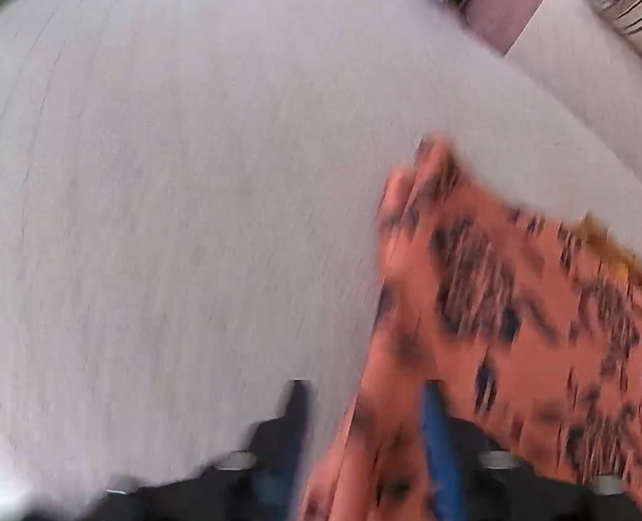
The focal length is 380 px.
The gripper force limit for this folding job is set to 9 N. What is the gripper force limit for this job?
9 N
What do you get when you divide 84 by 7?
Dividing 84 by 7 gives 12.
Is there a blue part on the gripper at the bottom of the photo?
Yes, there is blue on the gripper's fingers.
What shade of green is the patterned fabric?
The patterned fabric isn't green; it is orange with dark markings.
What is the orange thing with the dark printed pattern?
It is a piece of patterned fabric, possibly a garment.
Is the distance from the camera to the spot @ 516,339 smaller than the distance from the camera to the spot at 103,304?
nope
